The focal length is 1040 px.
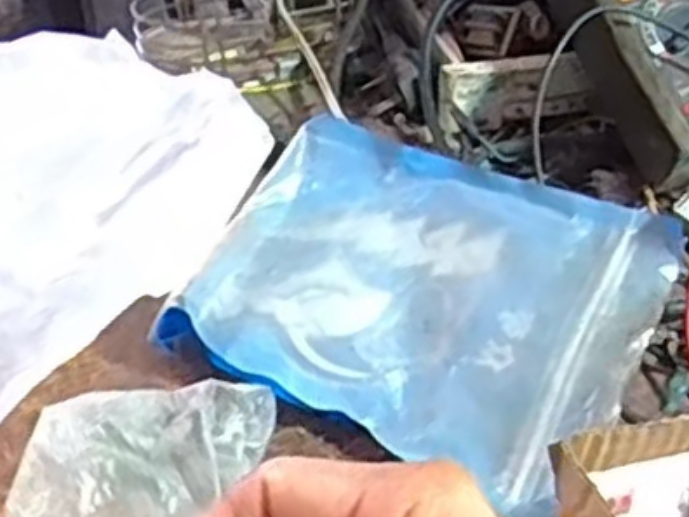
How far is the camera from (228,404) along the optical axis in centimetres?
43.0

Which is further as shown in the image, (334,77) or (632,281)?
(334,77)

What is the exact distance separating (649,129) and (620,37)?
0.051 metres

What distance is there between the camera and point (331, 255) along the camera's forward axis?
49.1cm

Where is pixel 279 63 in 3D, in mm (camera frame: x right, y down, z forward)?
(-41, -125, 669)

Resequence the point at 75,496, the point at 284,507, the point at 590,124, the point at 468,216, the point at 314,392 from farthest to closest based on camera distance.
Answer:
the point at 590,124 > the point at 468,216 > the point at 314,392 > the point at 75,496 > the point at 284,507

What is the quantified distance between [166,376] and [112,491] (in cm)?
7.2

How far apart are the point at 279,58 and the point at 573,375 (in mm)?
332

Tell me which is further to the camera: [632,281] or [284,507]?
[632,281]

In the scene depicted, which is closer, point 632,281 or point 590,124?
point 632,281

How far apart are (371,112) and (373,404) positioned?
237 mm

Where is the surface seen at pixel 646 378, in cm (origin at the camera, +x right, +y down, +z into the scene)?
(13.8, 5.5, 46.6)

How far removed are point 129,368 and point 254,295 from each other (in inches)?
2.41

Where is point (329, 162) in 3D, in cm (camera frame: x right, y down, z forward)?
(-0.7, -4.7, 51.6)

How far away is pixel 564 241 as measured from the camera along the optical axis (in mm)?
469

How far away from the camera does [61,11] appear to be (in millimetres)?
1241

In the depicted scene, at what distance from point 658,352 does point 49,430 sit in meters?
0.262

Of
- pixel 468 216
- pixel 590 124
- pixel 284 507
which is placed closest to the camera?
pixel 284 507

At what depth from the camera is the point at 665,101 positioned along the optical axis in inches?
20.08

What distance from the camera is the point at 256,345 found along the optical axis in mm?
458

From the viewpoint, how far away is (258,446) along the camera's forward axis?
42.7 centimetres

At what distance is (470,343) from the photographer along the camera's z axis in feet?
1.495

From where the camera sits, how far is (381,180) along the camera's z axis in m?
0.517
